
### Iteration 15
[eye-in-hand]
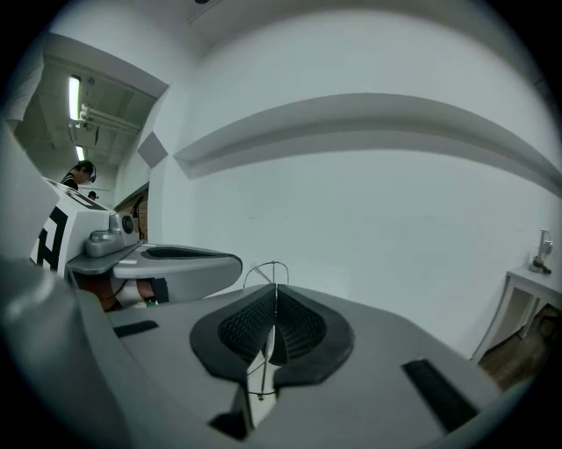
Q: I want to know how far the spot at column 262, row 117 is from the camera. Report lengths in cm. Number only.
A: 49.5
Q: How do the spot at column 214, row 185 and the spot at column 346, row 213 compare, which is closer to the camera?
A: spot at column 346, row 213

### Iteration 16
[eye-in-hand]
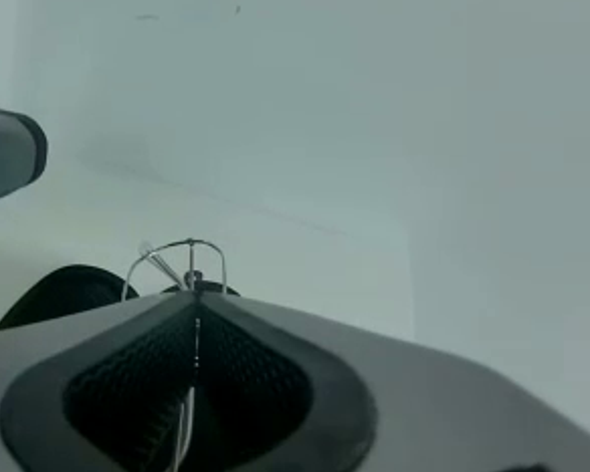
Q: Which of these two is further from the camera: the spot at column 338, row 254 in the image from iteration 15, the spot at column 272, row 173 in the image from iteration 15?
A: spot at column 272, row 173 in the image from iteration 15
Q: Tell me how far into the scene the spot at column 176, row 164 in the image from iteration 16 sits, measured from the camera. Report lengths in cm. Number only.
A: 45.8
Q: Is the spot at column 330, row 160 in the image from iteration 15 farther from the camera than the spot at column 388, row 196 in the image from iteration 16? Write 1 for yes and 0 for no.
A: 1
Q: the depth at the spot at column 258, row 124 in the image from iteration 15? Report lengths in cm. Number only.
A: 54.5
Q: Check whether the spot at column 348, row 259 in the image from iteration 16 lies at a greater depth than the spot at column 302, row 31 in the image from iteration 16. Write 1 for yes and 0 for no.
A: 1
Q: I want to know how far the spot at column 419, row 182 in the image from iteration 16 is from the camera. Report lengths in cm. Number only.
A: 37.7
